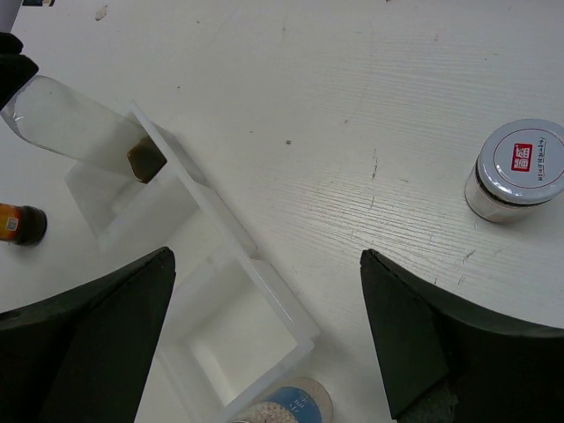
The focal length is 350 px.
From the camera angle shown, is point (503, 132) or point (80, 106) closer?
point (503, 132)

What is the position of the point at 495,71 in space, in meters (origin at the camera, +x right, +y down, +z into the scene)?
(0.219, -0.149, 0.350)

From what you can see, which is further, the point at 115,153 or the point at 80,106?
the point at 115,153

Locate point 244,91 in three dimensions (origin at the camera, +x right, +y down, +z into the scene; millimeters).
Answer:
(-51, -169, 464)

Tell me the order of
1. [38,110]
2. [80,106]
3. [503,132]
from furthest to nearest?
[80,106] → [38,110] → [503,132]

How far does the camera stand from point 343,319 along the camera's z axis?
363 millimetres

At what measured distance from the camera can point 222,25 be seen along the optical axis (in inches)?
19.68

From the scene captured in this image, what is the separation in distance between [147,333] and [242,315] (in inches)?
11.55

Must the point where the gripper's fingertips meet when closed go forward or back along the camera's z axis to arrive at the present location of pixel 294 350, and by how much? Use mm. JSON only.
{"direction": "forward", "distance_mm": 148}

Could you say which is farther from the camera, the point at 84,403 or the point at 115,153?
the point at 115,153

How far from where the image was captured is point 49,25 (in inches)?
26.40

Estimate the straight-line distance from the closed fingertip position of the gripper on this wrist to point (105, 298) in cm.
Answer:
7.1

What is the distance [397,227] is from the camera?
359 millimetres

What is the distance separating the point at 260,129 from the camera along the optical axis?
0.443 m

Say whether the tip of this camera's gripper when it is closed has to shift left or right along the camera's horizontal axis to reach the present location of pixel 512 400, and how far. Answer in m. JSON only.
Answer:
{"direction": "right", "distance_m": 0.044}

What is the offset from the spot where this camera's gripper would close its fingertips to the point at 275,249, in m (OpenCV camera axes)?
(-0.002, 0.022, 0.256)

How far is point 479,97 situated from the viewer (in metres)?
0.351

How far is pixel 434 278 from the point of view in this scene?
1.106ft

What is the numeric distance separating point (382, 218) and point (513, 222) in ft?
0.394

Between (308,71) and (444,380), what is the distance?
1.375 ft

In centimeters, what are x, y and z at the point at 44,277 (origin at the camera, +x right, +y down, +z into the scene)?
(-38.1, 9.7, 54.6)

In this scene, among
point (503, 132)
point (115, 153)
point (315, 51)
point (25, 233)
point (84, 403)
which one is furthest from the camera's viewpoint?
point (25, 233)

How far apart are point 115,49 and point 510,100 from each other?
1.934ft

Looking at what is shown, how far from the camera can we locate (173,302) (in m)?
0.356

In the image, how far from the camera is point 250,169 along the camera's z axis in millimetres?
438

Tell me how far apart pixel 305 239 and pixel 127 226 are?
207mm
